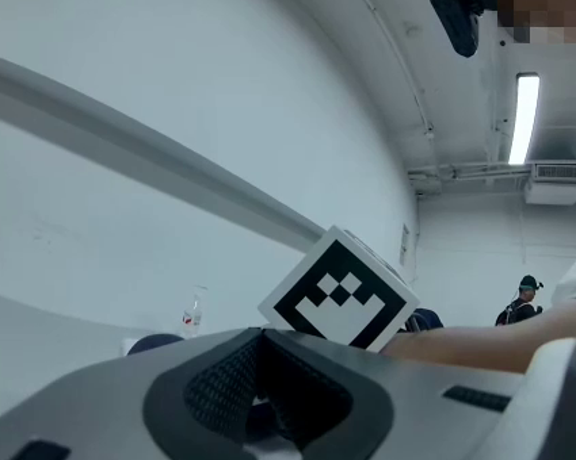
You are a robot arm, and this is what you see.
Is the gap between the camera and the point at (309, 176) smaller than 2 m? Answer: yes
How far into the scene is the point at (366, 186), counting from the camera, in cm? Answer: 178.0 cm
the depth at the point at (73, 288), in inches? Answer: 18.9 in
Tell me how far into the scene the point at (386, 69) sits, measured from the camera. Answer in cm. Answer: 165.9 cm
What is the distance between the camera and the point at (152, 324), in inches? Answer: 27.2 in
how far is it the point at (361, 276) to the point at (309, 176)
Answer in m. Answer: 1.119 m
